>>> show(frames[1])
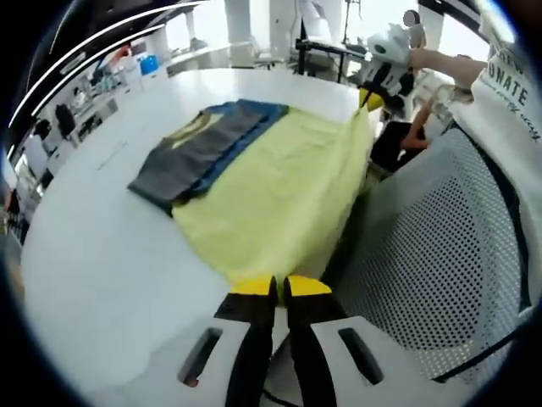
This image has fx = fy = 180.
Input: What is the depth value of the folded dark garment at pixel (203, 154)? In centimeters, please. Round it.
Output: About 29 centimetres.
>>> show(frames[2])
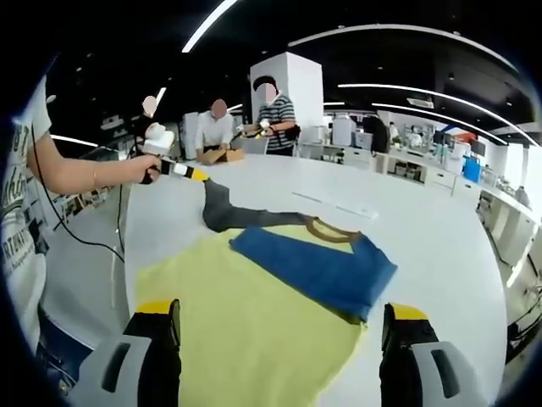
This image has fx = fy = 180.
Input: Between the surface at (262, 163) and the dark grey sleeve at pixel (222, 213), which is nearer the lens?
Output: The dark grey sleeve at pixel (222, 213).
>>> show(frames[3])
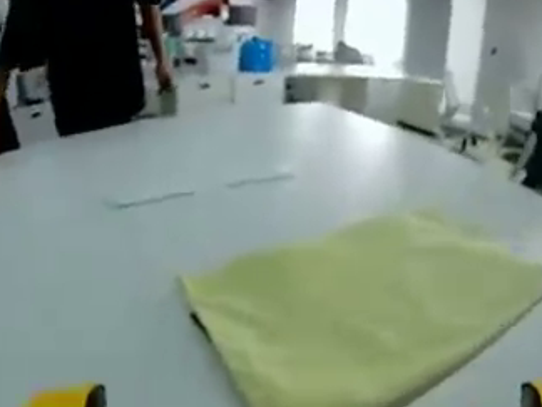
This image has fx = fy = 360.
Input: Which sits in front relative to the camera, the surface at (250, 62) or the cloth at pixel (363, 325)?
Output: The cloth at pixel (363, 325).
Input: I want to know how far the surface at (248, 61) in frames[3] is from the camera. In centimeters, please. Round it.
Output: About 255 centimetres.
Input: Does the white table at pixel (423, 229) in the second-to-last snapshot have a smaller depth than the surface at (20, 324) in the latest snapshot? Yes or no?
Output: No.
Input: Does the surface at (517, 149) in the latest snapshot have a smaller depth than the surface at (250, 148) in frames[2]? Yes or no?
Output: No.
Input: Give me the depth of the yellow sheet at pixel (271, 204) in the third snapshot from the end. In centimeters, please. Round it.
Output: About 23 centimetres.
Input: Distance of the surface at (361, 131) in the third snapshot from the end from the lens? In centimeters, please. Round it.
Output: About 24 centimetres.
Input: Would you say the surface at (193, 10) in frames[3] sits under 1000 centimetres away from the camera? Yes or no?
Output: Yes.
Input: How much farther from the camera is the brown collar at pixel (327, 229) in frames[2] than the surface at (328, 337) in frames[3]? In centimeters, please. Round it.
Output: 12 centimetres.
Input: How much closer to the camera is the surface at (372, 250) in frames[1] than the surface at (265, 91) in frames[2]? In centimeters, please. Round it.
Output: 121 centimetres.
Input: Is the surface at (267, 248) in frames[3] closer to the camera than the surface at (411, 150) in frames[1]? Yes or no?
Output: Yes.
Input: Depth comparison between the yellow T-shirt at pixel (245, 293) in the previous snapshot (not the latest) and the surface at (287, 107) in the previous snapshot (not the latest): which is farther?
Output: The surface at (287, 107) in the previous snapshot (not the latest).
